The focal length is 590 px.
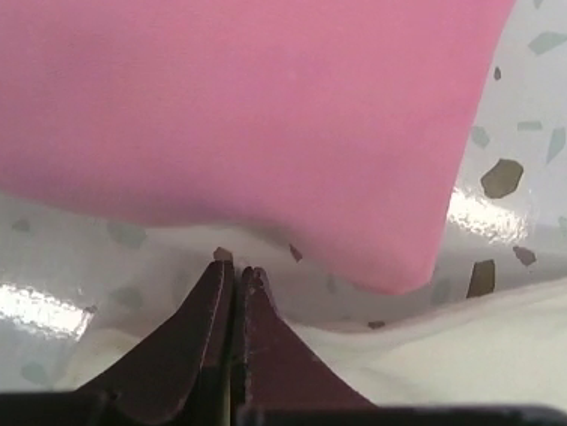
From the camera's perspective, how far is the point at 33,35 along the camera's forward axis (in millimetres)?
184

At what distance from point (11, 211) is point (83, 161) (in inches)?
1.45

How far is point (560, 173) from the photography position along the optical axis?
0.790ft

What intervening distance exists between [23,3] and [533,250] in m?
0.212

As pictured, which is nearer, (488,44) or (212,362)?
(212,362)

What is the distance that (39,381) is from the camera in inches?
8.59

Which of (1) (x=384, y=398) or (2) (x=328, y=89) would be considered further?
(1) (x=384, y=398)

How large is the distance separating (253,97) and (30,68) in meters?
0.075

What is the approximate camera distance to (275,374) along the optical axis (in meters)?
0.082

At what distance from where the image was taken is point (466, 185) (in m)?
0.235

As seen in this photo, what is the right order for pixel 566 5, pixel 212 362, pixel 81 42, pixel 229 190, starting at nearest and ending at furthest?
pixel 212 362 < pixel 81 42 < pixel 229 190 < pixel 566 5

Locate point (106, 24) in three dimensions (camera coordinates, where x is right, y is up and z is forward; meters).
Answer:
(-0.059, 0.062, 0.190)

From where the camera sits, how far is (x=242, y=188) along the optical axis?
213 mm

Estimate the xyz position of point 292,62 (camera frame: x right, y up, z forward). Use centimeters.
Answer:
(0.3, 5.4, 21.0)

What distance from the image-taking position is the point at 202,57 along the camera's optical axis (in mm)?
201

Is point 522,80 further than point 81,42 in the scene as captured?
Yes

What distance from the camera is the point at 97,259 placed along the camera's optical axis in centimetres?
21.6

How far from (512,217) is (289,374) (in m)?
0.184

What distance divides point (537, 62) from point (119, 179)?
0.556 ft

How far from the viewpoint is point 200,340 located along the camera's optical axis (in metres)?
0.094

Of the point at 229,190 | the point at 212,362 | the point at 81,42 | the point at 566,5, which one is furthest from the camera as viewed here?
the point at 566,5

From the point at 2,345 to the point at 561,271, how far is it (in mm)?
222

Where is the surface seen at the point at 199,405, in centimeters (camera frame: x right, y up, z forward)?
(-1.0, -2.2, 6.8)
